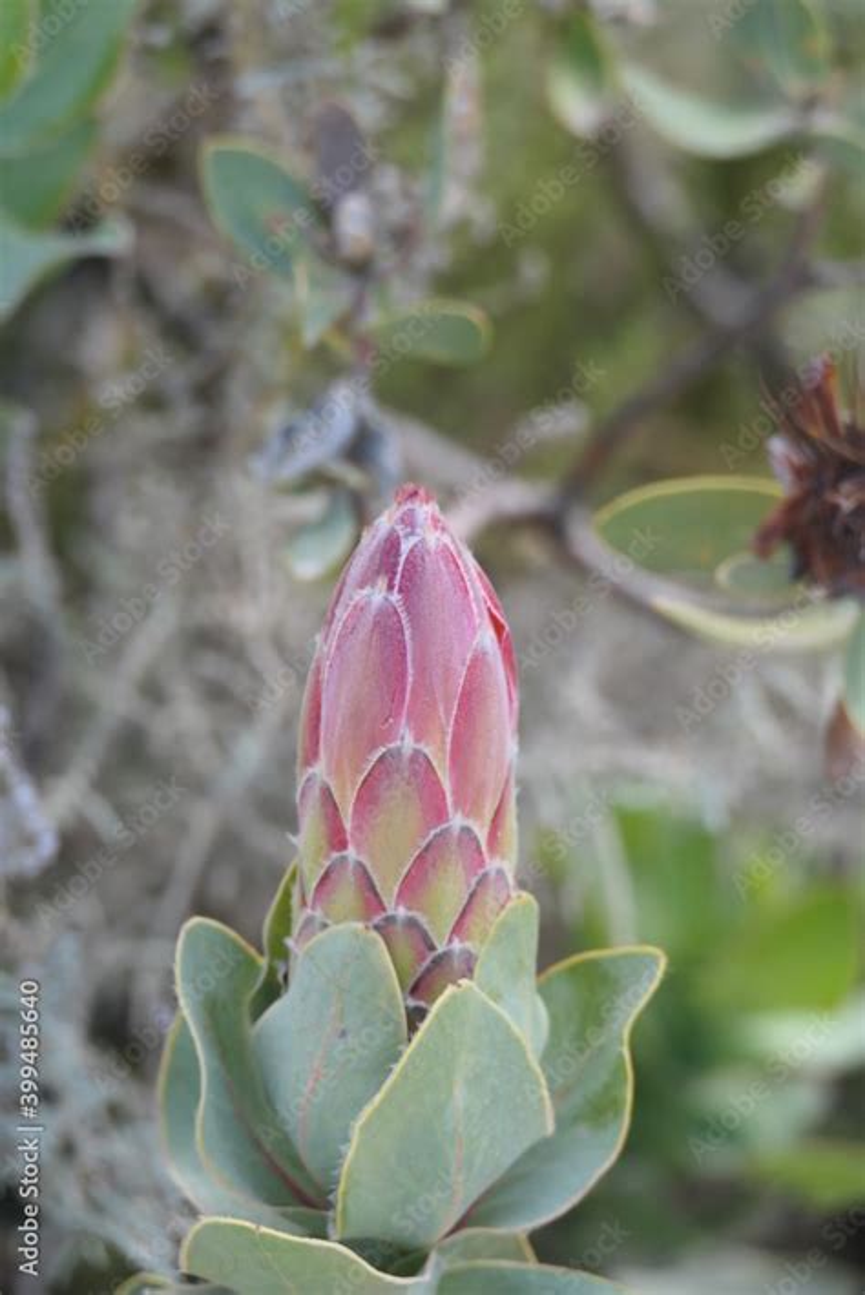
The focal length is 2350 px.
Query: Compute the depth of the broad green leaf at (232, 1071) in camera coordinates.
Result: Looks like 41.6 cm.
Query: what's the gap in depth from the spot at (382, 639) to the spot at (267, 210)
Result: My estimate is 16.9 cm.
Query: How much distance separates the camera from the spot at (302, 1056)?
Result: I'd estimate 39.9 cm.
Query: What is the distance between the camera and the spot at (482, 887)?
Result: 39.1 cm from the camera.
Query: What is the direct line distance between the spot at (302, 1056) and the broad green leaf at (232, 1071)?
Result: approx 2.2 cm
